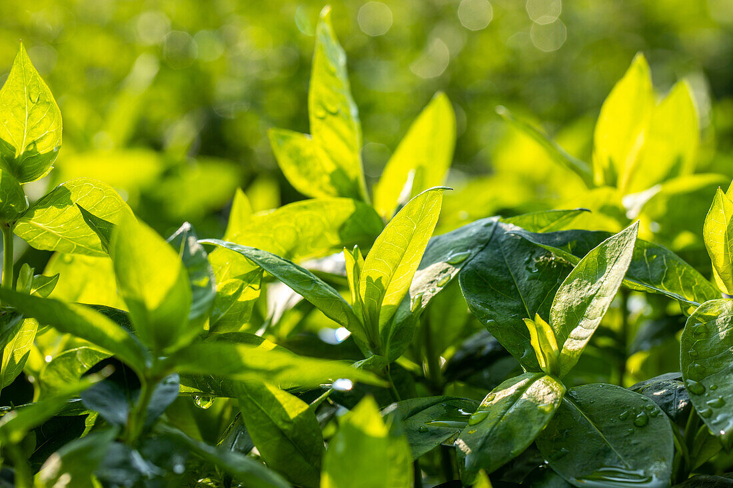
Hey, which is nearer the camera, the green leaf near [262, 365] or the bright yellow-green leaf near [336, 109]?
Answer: The green leaf near [262, 365] and the bright yellow-green leaf near [336, 109] differ in depth, and the closer of them is the green leaf.
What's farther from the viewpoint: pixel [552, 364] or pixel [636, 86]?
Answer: Of the two, pixel [552, 364] and pixel [636, 86], the farther is pixel [636, 86].
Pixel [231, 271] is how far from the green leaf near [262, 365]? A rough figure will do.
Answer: The segment joining the green leaf near [262, 365] and pixel [231, 271] has a length of 6 cm.
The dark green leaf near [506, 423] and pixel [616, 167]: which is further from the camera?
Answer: Between the dark green leaf near [506, 423] and pixel [616, 167], the greater distance from the camera belongs to pixel [616, 167].
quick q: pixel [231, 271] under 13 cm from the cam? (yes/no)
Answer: No
